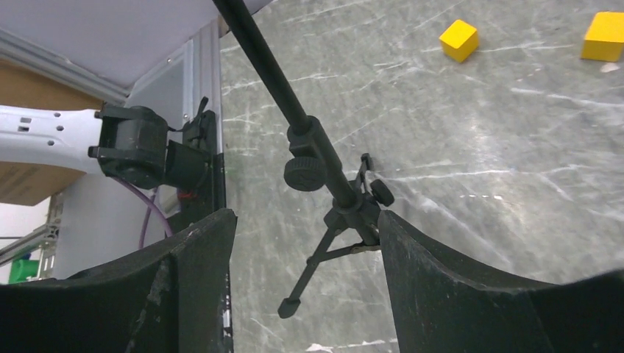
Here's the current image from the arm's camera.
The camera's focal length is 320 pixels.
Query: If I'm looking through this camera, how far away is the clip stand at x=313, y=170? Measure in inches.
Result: 6.6 in
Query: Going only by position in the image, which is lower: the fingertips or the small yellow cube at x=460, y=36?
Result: the fingertips
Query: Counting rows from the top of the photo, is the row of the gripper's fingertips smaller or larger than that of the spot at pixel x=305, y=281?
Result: smaller
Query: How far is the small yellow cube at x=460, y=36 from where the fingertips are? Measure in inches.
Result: 10.2 in
